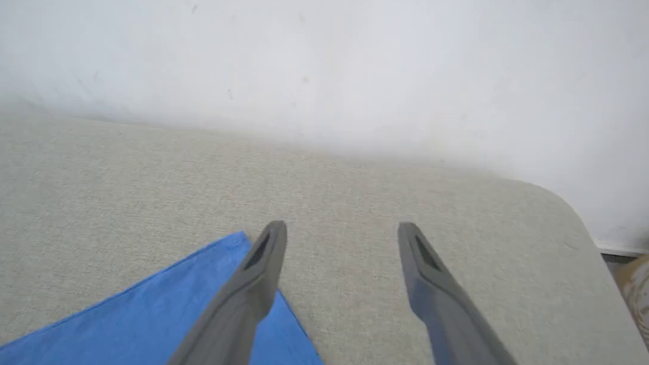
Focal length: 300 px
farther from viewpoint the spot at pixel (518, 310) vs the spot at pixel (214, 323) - The spot at pixel (518, 310).
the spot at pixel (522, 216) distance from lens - 38.5 cm.
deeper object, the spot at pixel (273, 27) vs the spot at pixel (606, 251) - The spot at pixel (606, 251).
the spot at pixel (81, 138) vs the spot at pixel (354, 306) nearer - The spot at pixel (354, 306).
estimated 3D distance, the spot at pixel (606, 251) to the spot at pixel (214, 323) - 99.4 cm.
